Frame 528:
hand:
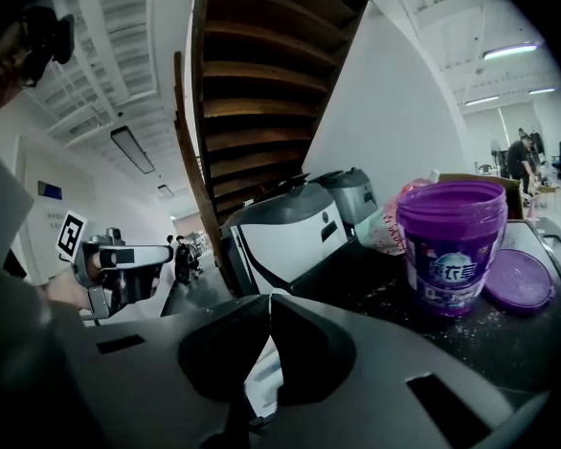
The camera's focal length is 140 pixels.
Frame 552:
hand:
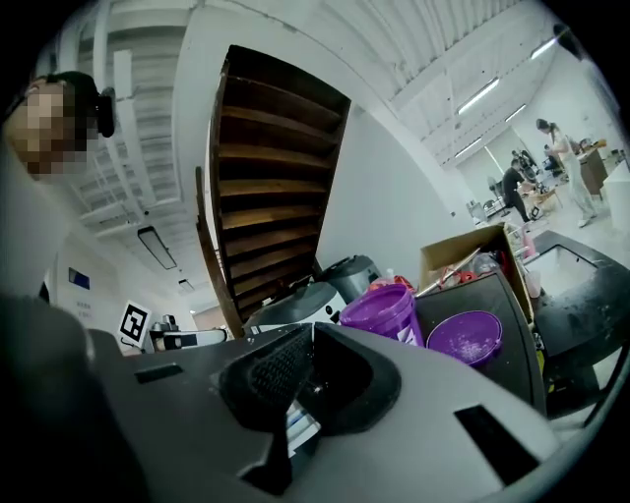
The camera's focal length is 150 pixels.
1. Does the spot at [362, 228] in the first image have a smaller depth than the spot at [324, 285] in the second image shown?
Yes.
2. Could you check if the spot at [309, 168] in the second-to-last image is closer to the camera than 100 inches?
Yes.
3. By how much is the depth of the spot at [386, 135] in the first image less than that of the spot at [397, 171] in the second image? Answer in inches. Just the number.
7.3
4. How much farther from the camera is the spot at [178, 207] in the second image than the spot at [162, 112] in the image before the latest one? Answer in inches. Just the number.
11.6
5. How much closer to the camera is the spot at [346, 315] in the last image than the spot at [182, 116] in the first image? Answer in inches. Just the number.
27.5
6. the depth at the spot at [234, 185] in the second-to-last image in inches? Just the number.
61.9
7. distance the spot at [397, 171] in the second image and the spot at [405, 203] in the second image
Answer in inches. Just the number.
12.3
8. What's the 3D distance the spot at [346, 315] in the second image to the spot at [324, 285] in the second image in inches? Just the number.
21.8
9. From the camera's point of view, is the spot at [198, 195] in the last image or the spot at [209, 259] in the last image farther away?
spot at [209, 259] in the last image
